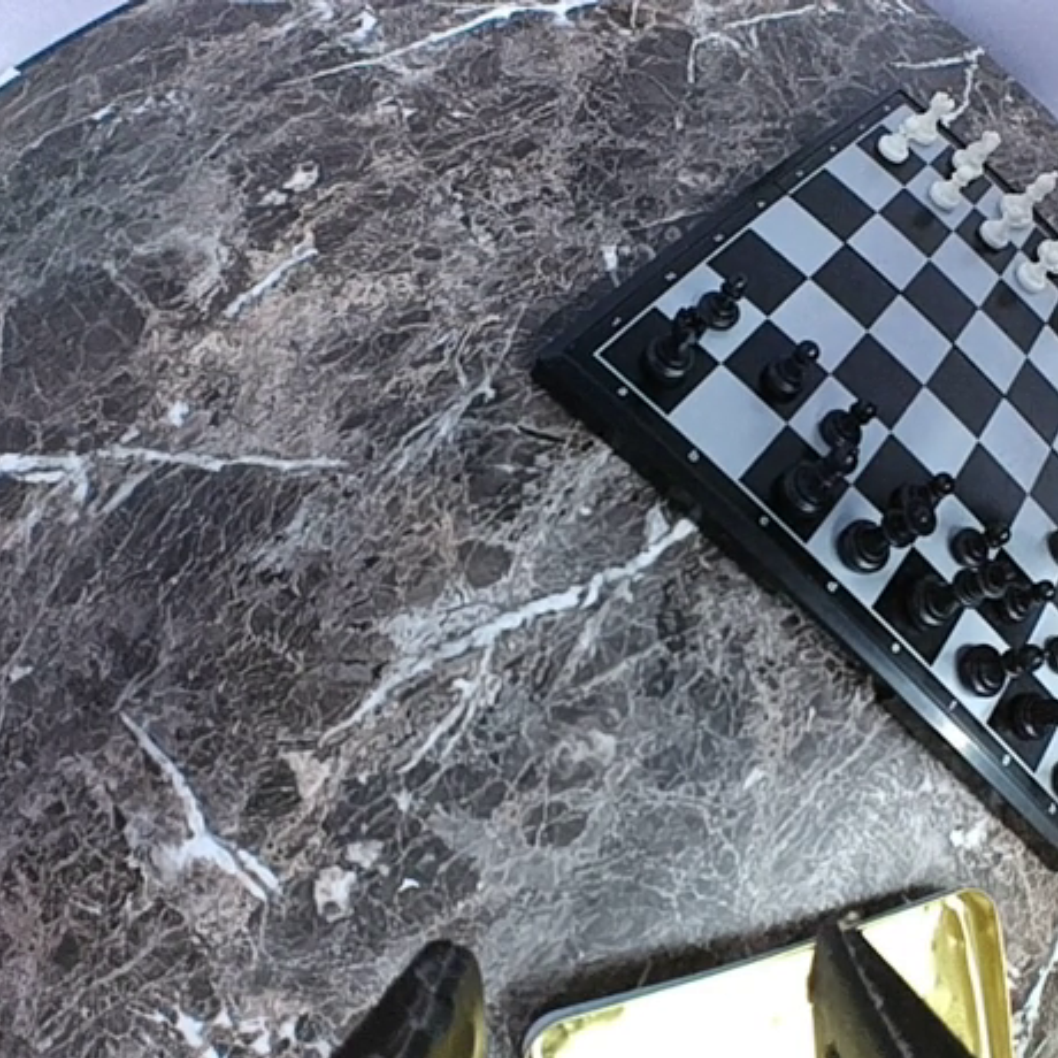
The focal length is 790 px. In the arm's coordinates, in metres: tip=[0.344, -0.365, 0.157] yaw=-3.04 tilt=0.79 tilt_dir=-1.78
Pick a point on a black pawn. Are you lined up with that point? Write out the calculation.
Black pawn: at (718, 304)
Going straight down, the gripper lands at: (507, 882)
Gap right in the picture ≈ 0.066 m
Gap up in the picture ≈ 0.193 m
Picture right, in the arm's axes = (cos(yaw), sin(yaw)) = (cos(-3.04), sin(-3.04)) = (-0.995, -0.101)
Picture up, in the arm's axes = (-sin(yaw), cos(yaw)) = (0.101, -0.995)
Move = gap right * picture right + gap up * picture up = 0.066 * (-0.995, -0.101) + 0.193 * (0.101, -0.995) = (-0.046, -0.199) m
Target = tip + move = (0.344, -0.365) + (-0.046, -0.199) = (0.298, -0.564) m
Length of the move = sqrt((-0.046)^2 + (-0.199)^2) = 0.204 m
Lined up (within 0.02 m)? 0.204 >= 0.02, so no
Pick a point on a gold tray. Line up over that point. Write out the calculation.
Gold tray: at (718, 1036)
Going straight down, the gripper lands at: (507, 882)
Gap right in the picture ≈ 0.067 m
Gap up in the picture ≈ -0.055 m
Picture right, in the arm's axes = (cos(yaw), sin(yaw)) = (cos(-3.04), sin(-3.04)) = (-0.995, -0.101)
Picture up, in the arm's axes = (-sin(yaw), cos(yaw)) = (0.101, -0.995)
Move = gap right * picture right + gap up * picture up = 0.067 * (-0.995, -0.101) + (-0.055) * (0.101, -0.995) = (-0.072, 0.048) m
Target = tip + move = (0.344, -0.365) + (-0.072, 0.048) = (0.272, -0.317) m
Length of the move = sqrt((-0.072)^2 + 0.048^2) = 0.087 m
Lined up before the move (within 0.02 m)? 0.087 >= 0.02, so no
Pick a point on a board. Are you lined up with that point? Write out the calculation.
Board: at (916, 311)
Going straight down, the gripper lands at: (507, 882)
Gap right in the picture ≈ 0.161 m
Gap up in the picture ≈ 0.216 m
Picture right, in the arm's axes = (cos(yaw), sin(yaw)) = (cos(-3.04), sin(-3.04)) = (-0.995, -0.101)
Picture up, in the arm's axes = (-sin(yaw), cos(yaw)) = (0.101, -0.995)
Move = gap right * picture right + gap up * picture up = 0.161 * (-0.995, -0.101) + 0.216 * (0.101, -0.995) = (-0.138, -0.231) m
Target = tip + move = (0.344, -0.365) + (-0.138, -0.231) = (0.206, -0.596) m
Length of the move = sqrt((-0.138)^2 + (-0.231)^2) = 0.269 m
Lined up (within 0.02 m)? 0.269 >= 0.02, so no
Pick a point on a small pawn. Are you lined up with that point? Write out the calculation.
Small pawn: at (1054, 254)
Going straight down, the gripper lands at: (507, 882)
Gap right in the picture ≈ 0.257 m
Gap up in the picture ≈ 0.272 m
Picture right, in the arm's axes = (cos(yaw), sin(yaw)) = (cos(-3.04), sin(-3.04)) = (-0.995, -0.101)
Picture up, in the arm's axes = (-sin(yaw), cos(yaw)) = (0.101, -0.995)
Move = gap right * picture right + gap up * picture up = 0.257 * (-0.995, -0.101) + 0.272 * (0.101, -0.995) = (-0.228, -0.297) m
Target = tip + move = (0.344, -0.365) + (-0.228, -0.297) = (0.116, -0.662) m
Length of the move = sqrt((-0.228)^2 + (-0.297)^2) = 0.374 m
Lined up (within 0.02 m)? 0.374 >= 0.02, so no
